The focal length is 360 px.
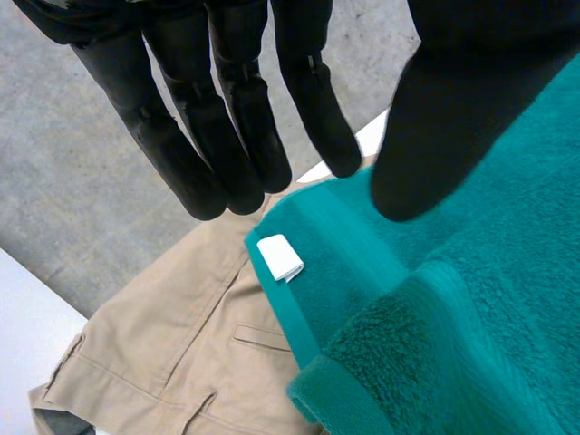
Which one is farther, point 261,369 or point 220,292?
point 220,292

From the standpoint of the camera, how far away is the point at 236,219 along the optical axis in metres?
0.379

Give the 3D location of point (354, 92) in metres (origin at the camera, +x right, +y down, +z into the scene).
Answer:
(0.119, -0.237, 0.658)

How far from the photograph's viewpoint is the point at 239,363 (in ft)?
0.940

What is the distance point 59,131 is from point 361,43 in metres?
0.522

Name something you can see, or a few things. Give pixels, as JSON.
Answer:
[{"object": "white label", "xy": [279, 258]}, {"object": "towel", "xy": [471, 300]}]

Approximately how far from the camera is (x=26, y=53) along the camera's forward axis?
0.497 m

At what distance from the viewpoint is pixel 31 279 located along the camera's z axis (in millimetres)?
556

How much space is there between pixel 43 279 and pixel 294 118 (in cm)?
50.7

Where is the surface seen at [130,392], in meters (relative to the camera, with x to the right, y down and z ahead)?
(-0.138, 0.148, 0.303)

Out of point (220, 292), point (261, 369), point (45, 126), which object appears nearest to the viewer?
point (261, 369)

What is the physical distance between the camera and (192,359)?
315 mm

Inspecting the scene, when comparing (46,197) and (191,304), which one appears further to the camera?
(46,197)

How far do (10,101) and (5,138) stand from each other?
0.054 m

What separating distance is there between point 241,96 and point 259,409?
21.3 cm

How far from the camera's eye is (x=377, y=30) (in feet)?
2.093

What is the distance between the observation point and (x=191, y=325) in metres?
0.335

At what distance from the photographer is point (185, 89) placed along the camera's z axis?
11.8 cm
